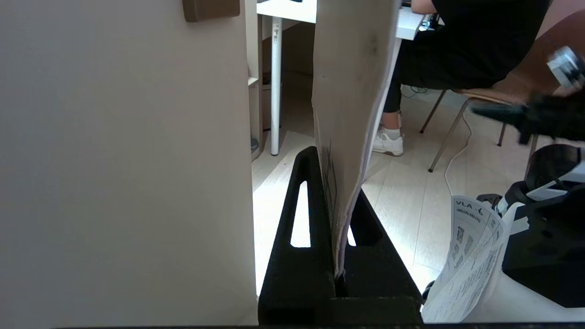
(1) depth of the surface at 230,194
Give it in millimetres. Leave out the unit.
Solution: 594
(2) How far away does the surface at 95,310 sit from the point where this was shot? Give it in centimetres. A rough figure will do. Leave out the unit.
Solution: 45
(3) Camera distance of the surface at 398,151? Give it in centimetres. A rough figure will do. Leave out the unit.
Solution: 167
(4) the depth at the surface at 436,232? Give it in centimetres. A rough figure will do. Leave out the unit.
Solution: 128
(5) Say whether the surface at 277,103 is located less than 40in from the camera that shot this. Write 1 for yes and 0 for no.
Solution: 0
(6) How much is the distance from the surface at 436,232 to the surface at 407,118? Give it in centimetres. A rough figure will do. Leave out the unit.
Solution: 100
